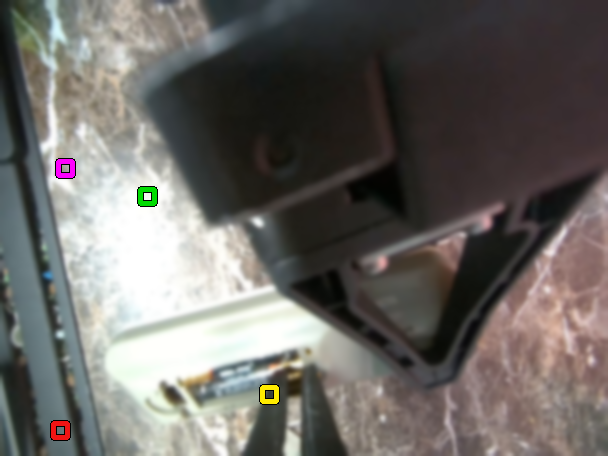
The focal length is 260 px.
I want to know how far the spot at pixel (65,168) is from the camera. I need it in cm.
The scene depth at the spot at pixel (65,168) is 20.0 cm.
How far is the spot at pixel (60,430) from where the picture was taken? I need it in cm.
The distance from the camera to the spot at pixel (60,430) is 19.7 cm.
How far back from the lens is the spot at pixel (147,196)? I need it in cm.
In camera coordinates, the spot at pixel (147,196) has a depth of 21.4 cm.
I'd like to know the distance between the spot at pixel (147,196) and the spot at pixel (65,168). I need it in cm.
As the crow flies, the spot at pixel (147,196) to the spot at pixel (65,168) is 6.5 cm.
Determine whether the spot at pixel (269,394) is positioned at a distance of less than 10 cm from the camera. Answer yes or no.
yes
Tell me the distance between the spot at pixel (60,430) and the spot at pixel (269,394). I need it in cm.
The real-world distance between the spot at pixel (60,430) and the spot at pixel (269,394) is approximately 25.4 cm.
